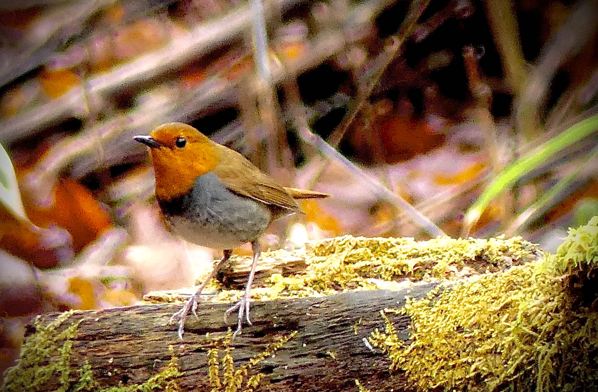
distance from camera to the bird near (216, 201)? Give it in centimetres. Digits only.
50.2
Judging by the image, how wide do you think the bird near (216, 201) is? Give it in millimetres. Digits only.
69
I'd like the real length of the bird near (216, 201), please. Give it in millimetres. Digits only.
135
